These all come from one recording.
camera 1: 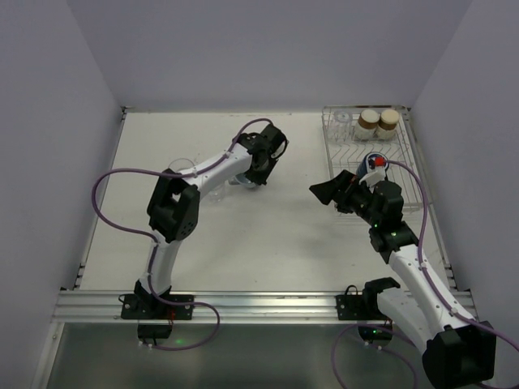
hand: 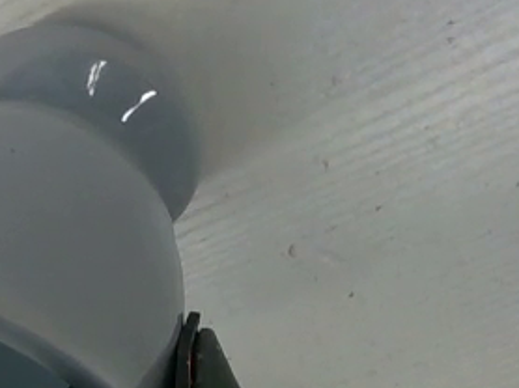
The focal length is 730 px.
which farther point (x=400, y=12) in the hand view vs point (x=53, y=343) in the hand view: Point (x=400, y=12) in the hand view.
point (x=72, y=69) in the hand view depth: 7.0 inches.
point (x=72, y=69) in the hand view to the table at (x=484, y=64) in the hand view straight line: 4.0 inches.
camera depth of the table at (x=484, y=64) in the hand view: 7.3 inches.
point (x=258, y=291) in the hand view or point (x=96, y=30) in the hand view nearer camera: Point (x=96, y=30) in the hand view.
